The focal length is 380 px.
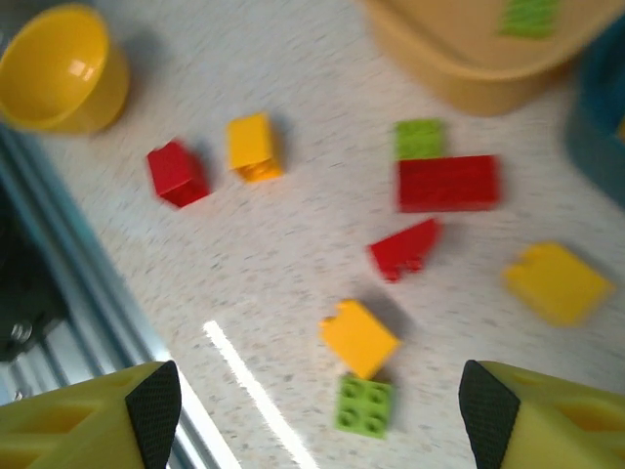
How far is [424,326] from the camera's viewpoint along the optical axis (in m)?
0.249

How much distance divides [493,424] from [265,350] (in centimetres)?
21.0

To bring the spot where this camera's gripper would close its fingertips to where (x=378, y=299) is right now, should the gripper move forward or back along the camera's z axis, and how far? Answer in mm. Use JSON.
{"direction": "forward", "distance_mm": 167}

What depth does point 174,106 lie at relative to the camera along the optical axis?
13.42 inches

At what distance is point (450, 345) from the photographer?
0.798ft

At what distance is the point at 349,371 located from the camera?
0.253 m

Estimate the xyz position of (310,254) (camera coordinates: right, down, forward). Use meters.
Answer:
(-0.003, 0.012, 0.279)

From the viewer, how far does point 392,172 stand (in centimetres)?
27.9

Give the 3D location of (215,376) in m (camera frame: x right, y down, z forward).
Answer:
(-0.071, 0.099, 0.274)

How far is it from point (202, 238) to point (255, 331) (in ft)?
0.281

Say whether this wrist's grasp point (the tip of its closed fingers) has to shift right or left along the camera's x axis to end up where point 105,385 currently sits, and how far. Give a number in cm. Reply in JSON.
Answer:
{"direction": "left", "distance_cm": 4.3}

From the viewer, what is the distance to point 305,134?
0.994ft

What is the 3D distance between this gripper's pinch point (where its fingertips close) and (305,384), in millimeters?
178

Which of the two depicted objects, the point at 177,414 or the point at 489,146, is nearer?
the point at 177,414

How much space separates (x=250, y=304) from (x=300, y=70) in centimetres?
19.5

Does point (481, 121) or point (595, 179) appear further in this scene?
point (481, 121)

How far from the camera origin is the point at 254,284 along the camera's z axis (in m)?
0.284

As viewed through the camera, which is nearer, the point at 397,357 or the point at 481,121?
the point at 397,357

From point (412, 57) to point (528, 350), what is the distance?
0.205 meters

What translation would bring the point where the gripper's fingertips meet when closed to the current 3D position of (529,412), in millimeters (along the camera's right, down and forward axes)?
(36, -5, -28)

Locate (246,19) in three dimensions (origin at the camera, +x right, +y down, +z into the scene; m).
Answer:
(-0.061, -0.200, 0.346)

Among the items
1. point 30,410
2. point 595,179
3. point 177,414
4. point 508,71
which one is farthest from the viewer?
point 595,179

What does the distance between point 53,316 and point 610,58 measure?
17.11 inches

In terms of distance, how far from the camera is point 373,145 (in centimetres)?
28.7

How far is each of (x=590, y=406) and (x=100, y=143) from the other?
1.295 ft

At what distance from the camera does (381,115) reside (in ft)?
0.957

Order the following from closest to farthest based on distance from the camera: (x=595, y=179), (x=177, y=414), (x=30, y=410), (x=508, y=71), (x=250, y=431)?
(x=30, y=410) < (x=177, y=414) < (x=508, y=71) < (x=595, y=179) < (x=250, y=431)
